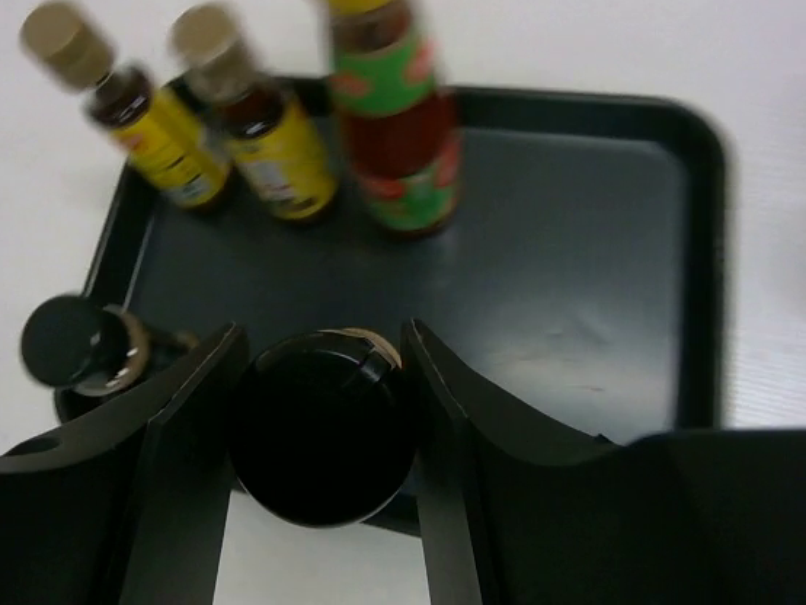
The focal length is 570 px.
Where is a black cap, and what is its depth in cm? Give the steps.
Location: (73, 342)
Edges: (21, 341), (128, 341)
Size in the image = 128 - 21 = 107 px
Physical size ≈ 4.4 cm
Distance from the camera = focal length · physical size / size in the image = 570 · 4.4 / 107 = 23.4 cm
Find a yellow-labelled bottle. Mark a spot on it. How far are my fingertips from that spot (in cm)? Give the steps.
Where the fingertips would meet: pixel (323, 335), depth ≈ 14.9 cm
Yellow-labelled bottle: pixel (163, 138), depth ≈ 28.9 cm
Forward = object depth - fingertip depth = 28.9 - 14.9 = 14.0 cm
Right of the fingertips ≈ -8.6 cm
Down from the fingertips ≈ -8.1 cm
Distance = √(forward² + right² + down²) = √(14.0² + (-8.6)² + (-8.1)²) = 18.3 cm
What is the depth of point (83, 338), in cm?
23.6
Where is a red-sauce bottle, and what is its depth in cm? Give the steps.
Location: (396, 121)
Edges: (330, 82), (433, 56)
Size in the image = √((433 - 330)² + (82 - 56)²) = 106 px
Physical size ≈ 3.8 cm
Distance from the camera = focal length · physical size / size in the image = 570 · 3.8 / 106 = 20.4 cm
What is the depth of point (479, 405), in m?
0.088
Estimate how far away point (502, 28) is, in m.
0.362
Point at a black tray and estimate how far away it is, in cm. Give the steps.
Location: (571, 281)
Edges: (102, 237), (722, 275)
Size in the image = √((722 - 102)² + (275 - 237)²) = 621 px
Physical size ≈ 33.7 cm
Distance from the camera = focal length · physical size / size in the image = 570 · 33.7 / 621 = 30.9 cm
